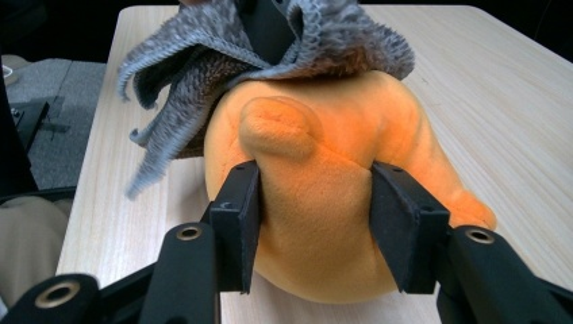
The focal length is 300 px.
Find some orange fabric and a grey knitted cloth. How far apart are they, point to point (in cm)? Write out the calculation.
Orange fabric: pixel (316, 126), depth ≈ 8.9 cm
Grey knitted cloth: pixel (349, 51), depth ≈ 8.9 cm
Offset in the image plane ≈ 2.5 cm
Depth offset = 8.9 - 8.9 = 0.0 cm
Straight-line distance = √(offset in the image plane² + depth offset²) = √(2.5² + 0.0²) = 2.5 cm
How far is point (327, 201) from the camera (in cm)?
8.9
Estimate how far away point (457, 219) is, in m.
0.095
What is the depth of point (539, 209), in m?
0.227
